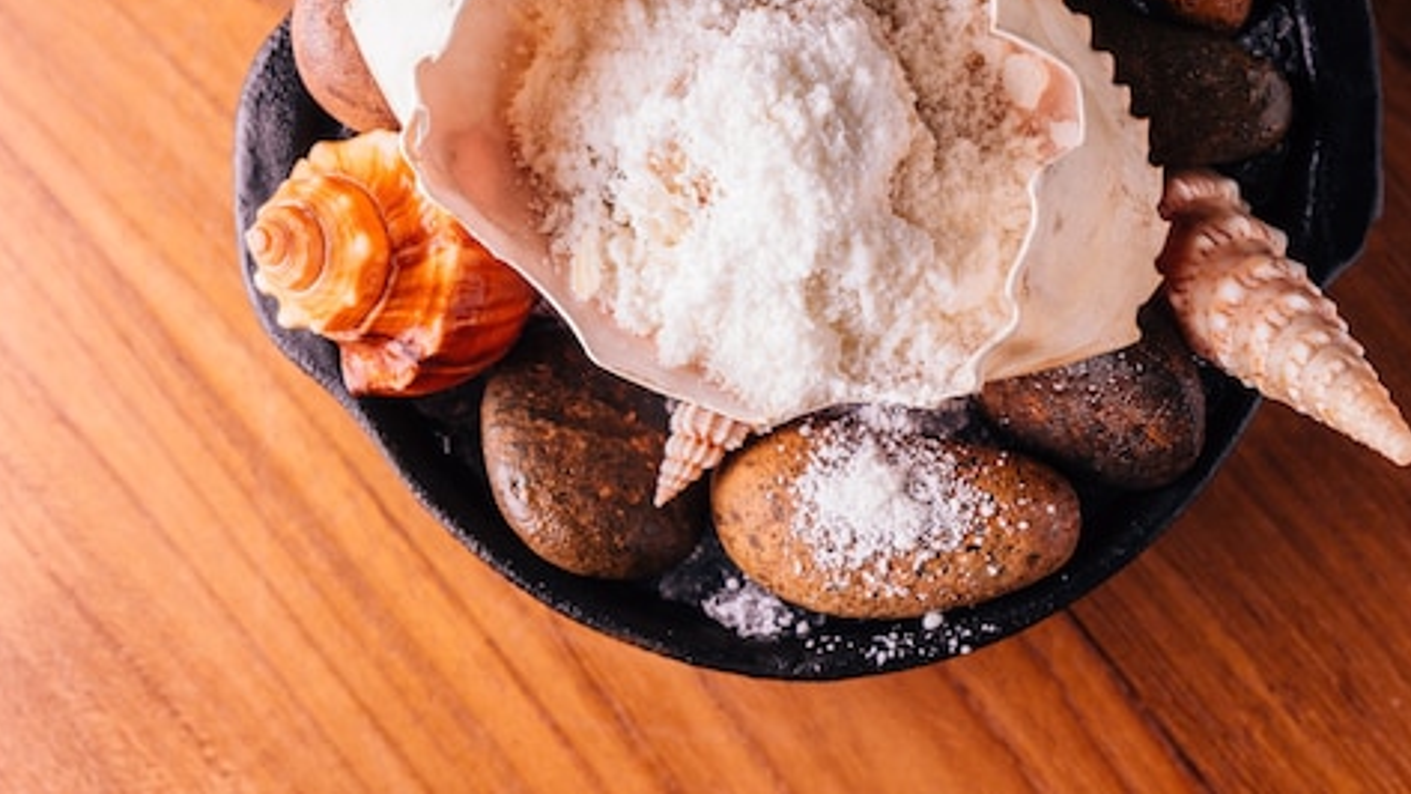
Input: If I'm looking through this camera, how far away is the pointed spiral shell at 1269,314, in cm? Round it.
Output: Around 53 centimeters.
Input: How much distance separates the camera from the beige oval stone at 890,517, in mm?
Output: 546 millimeters from the camera.
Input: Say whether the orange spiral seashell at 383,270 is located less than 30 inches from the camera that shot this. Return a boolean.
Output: True
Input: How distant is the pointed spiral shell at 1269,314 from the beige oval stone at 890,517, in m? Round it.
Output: Around 0.08 meters.
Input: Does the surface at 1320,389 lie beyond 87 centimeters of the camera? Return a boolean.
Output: False
